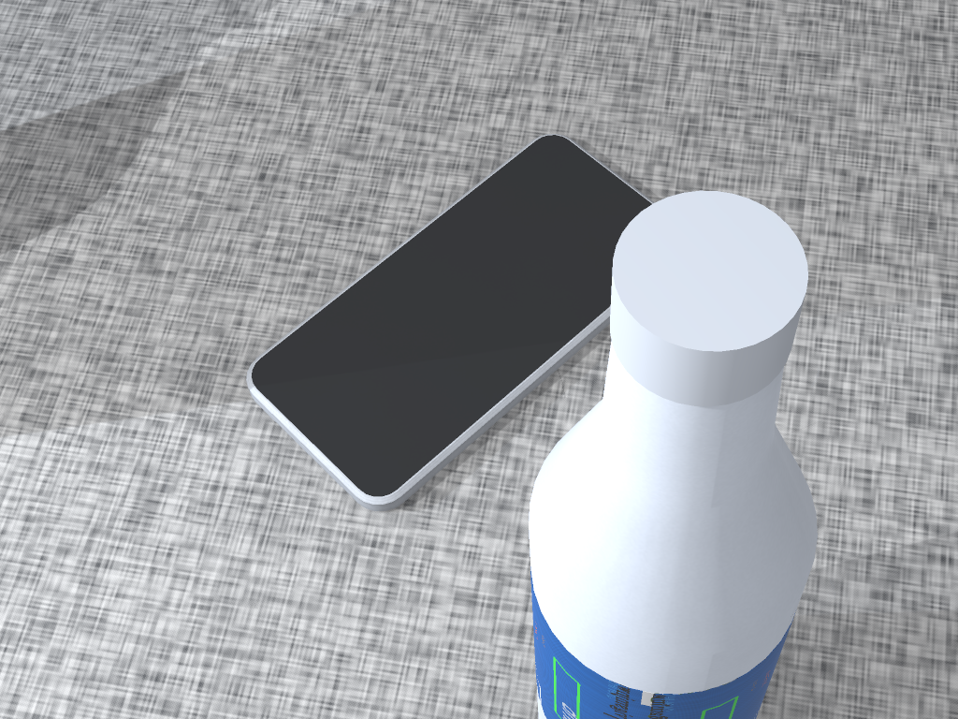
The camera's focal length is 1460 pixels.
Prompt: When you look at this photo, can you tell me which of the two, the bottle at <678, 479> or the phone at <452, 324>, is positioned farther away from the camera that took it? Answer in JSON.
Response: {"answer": "phone"}

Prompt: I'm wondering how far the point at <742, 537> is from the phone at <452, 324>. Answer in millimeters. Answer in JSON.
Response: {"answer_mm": 227}

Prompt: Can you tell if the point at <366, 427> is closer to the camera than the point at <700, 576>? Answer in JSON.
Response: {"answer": false}

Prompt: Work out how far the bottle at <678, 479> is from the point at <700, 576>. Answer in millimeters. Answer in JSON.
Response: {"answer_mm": 29}

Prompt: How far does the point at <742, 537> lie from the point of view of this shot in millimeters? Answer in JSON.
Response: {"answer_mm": 272}

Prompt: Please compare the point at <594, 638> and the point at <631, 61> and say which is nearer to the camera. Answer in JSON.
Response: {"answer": "point at <594, 638>"}

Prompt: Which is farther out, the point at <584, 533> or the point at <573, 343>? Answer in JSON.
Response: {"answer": "point at <573, 343>"}

